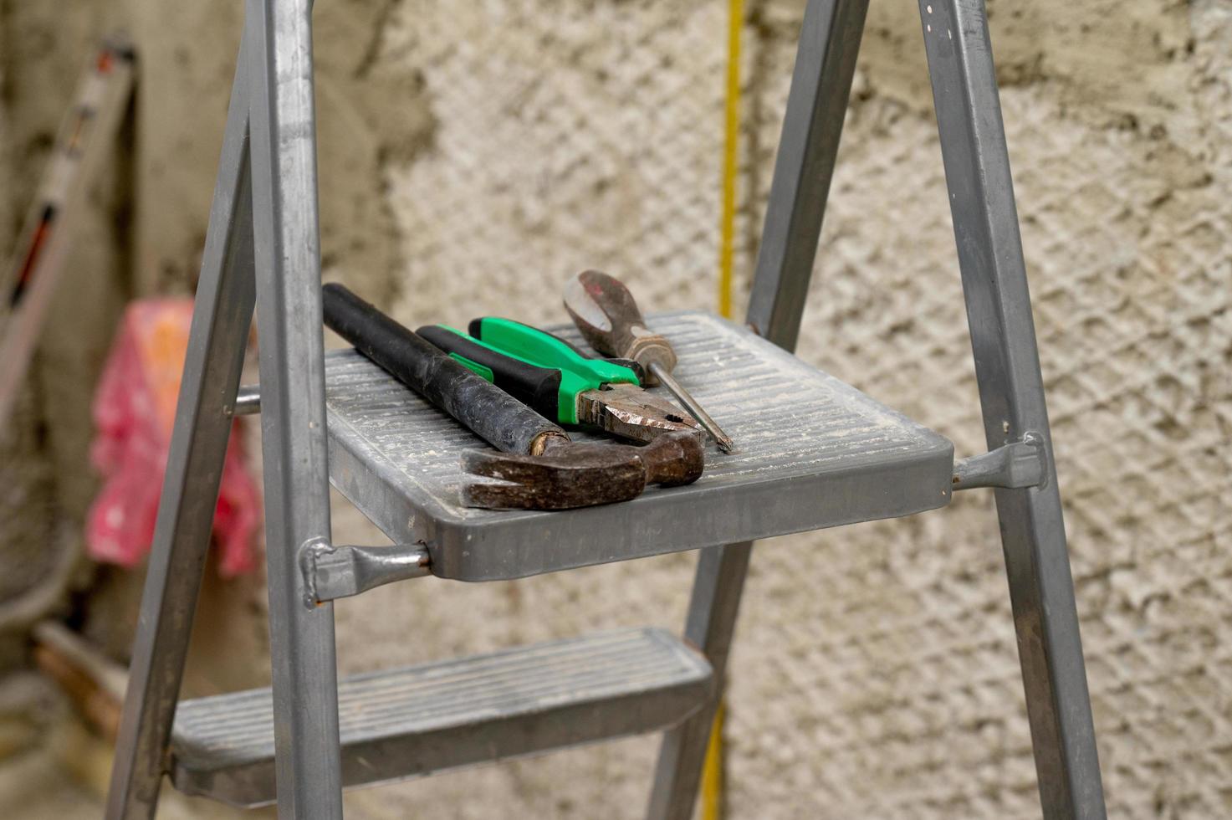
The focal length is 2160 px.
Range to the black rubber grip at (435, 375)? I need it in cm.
116.3 cm
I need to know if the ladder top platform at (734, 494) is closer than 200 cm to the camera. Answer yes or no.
Yes
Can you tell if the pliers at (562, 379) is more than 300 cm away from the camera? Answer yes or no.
No
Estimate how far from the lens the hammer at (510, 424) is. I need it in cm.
109.2 cm
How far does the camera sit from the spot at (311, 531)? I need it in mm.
1035 mm
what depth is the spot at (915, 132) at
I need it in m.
1.669 m
